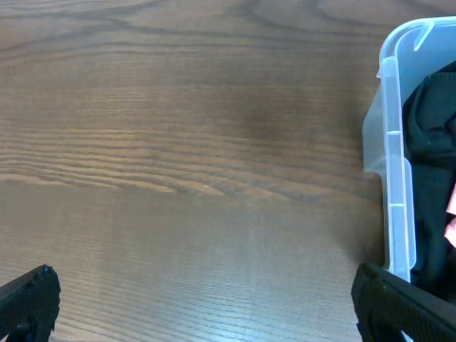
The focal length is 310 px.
how to center the jaws on the black garment at (442, 105)? left or right, up or down, how much
1: right: 19.9 cm, up: 1.1 cm 2: left: 19.9 cm, up: 1.1 cm
Answer: 1: right: 19.9 cm, up: 1.1 cm
Compute the distance along the gripper's forward axis from the finger tips to the black garment at (442, 105).
1: 17.8 cm 2: 60.6 cm 3: 32.8 cm 4: 112.0 cm
Answer: 1: 17.8 cm
